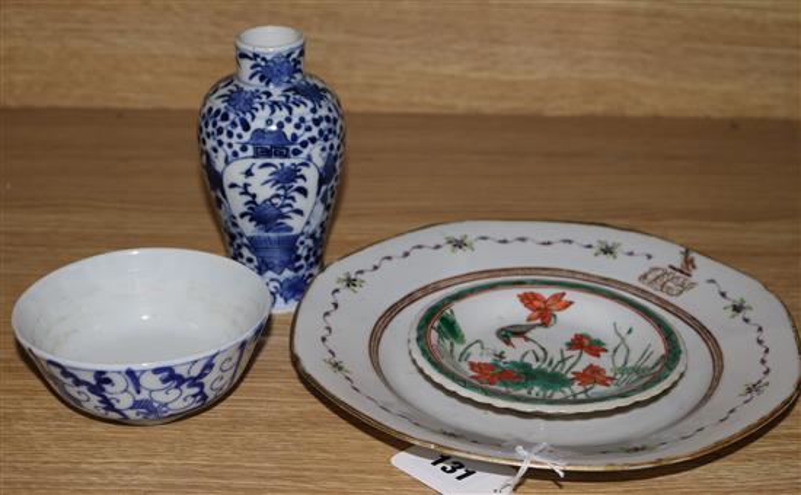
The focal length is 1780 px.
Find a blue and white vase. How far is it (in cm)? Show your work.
Pixel: (274, 160)
Edges: (265, 26), (283, 309)
Span in the image = sqrt((283 - 265)^2 + (309 - 26)^2) = 284 px
Physical span ≈ 13.4 cm
Distance = focal length * physical span / span in the image = 1780 * 13.4 / 284 = 84.0 cm
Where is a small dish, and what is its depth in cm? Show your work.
Pixel: (546, 345)
Edges: (409, 339), (686, 360)
Span in the image = sqrt((686 - 409)^2 + (360 - 339)^2) = 278 px
Physical span ≈ 13.1 cm
Distance = focal length * physical span / span in the image = 1780 * 13.1 / 278 = 83.9 cm
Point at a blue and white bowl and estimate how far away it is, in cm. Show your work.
Pixel: (143, 331)
Edges: (18, 339), (265, 322)
Span in the image = sqrt((265 - 18)^2 + (339 - 322)^2) = 248 px
Physical span ≈ 11.4 cm
Distance = focal length * physical span / span in the image = 1780 * 11.4 / 248 = 81.8 cm
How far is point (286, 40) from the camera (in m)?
0.851
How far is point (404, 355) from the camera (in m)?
0.820
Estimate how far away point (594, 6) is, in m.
1.086
